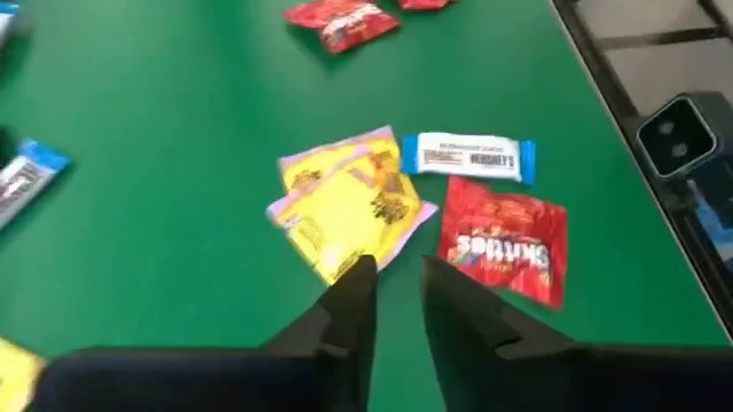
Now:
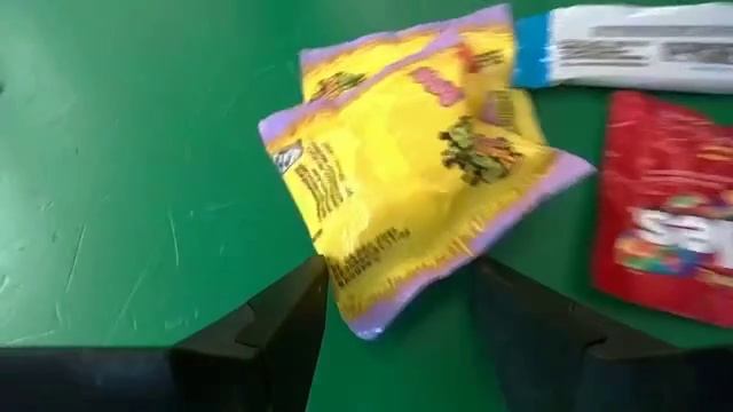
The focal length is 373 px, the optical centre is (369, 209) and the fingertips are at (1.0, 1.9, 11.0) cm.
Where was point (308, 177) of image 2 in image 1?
[306, 232]
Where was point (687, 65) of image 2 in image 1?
[479, 165]
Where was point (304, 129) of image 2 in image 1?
[296, 206]
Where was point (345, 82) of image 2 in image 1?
[309, 176]
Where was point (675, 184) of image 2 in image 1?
[472, 222]
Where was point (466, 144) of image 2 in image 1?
[383, 205]
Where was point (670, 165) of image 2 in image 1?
[471, 213]
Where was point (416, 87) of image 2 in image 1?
[352, 178]
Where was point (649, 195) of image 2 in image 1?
[462, 228]
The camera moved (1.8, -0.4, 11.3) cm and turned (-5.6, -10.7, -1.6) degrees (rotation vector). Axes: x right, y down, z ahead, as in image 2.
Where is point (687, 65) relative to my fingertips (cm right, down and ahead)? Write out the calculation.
Same point in image 1: (479, 165)
Lens distortion: small
Without the rotation = (479, 165) rotated by (5.6, 10.7, 1.6) degrees = (565, 127)
Disparity in x = 565 − 687 = -122 px
Pixels from centre = 565 − 369 = 196 px
Depth = (focal length × move right − pixels from centre × move ahead) / disparity = (373 × 1.8 − 196 × 11.3) / (-122) = (671.4 − 2214.8) / (-122) = -1543.4 / (-122) = 12.7 cm
Right of the camera ≈ 11.0 cm
Down from the camera ≈ -4.9 cm
Offset = (right, down, depth) − fingertips = (11.0, -4.9, 12.7) − (1.0, 1.9, 11.0) = (10.0, -6.8, 1.7) cm
Between the fingers? no
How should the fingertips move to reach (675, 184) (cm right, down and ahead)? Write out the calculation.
Same point in image 1: (472, 222)
Lens distortion: small
Without the rotation = (472, 222) rotated by (5.6, 10.7, 1.6) degrees = (552, 189)
Disparity in x = 552 − 675 = -123 px
Pixels from centre = 552 − 369 = 183 px
Depth = (focal length × move right − pixels from centre × move ahead) / disparity = (373 × 1.8 − 183 × 11.3) / (-123) = (671.4 − 2067.9) / (-123) = -1396.5 / (-123) = 11.4 cm
Right of the camera ≈ 9.5 cm
Down from the camera ≈ -0.8 cm
Offset = (right, down, depth) − fingertips = (9.5, -0.8, 11.4) − (1.0, 1.9, 11.0) = (8.5, -2.7, 0.4) cm
Between the fingers? no
